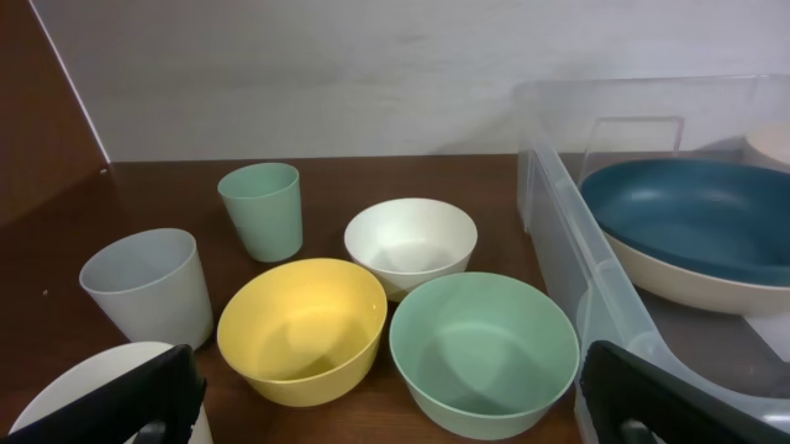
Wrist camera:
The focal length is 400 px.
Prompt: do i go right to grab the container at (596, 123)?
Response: yep

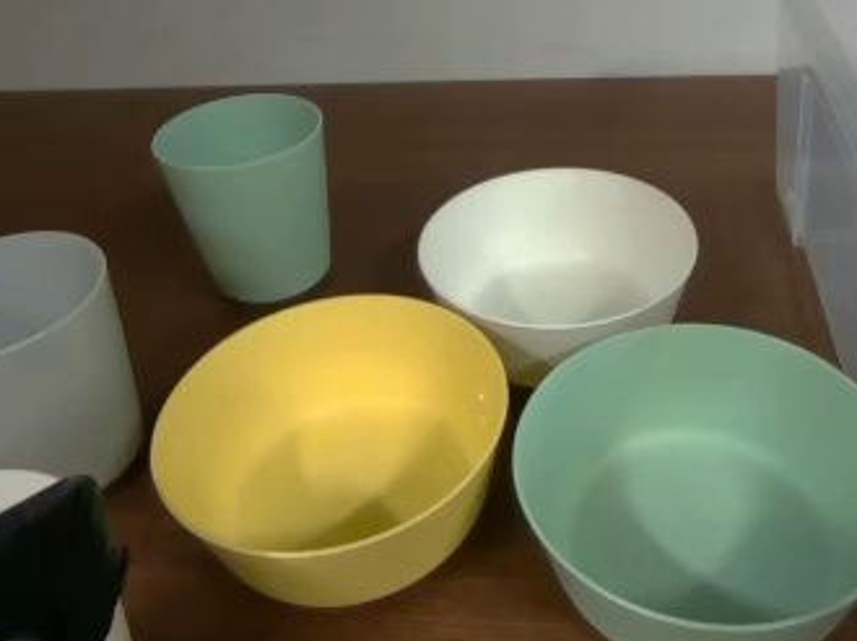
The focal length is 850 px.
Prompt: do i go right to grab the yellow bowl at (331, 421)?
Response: nope

